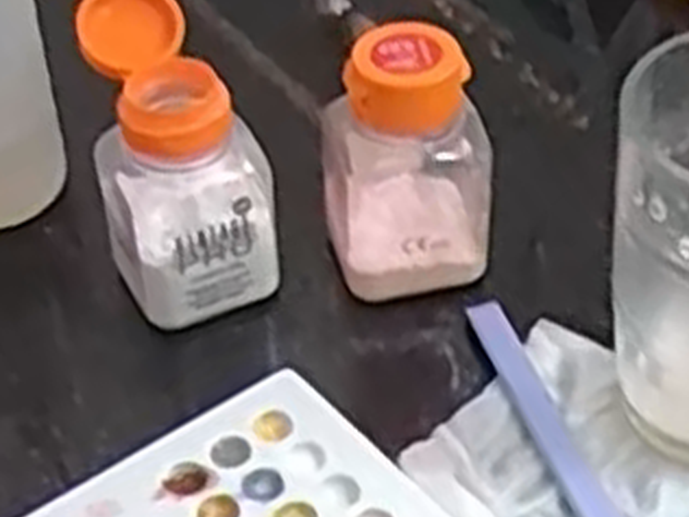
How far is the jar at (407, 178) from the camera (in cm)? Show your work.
Edge pixels: (396, 20), (411, 297)
Real span ~ 7.7 cm
Span in pixels = sqrt((411 - 396)**2 + (297 - 20)**2) = 277 px
Focal length ~ 1400 px
Depth = focal length * real span / span in pixels = 1400 * 7.7 / 277 = 38.9 cm
